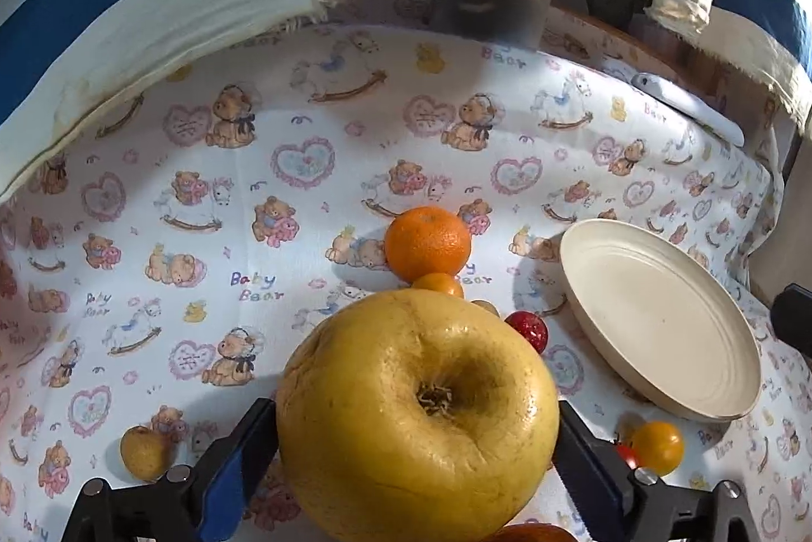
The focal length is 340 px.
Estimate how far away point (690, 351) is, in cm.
18.8
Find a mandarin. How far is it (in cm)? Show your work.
Pixel: (428, 239)
Edge pixels: (384, 250), (470, 235)
Apparent size = sqrt((470 - 384)^2 + (250 - 235)^2) = 87 px
Real size: about 5.1 cm
Depth = focal length * real size / apparent size = 340 * 5.1 / 87 = 19.9 cm
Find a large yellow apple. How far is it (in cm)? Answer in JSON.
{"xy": [418, 416], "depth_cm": 7.6}
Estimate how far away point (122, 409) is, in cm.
12.6
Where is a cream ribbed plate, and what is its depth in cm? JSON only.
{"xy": [651, 310], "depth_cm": 21.0}
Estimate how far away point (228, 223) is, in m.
0.191
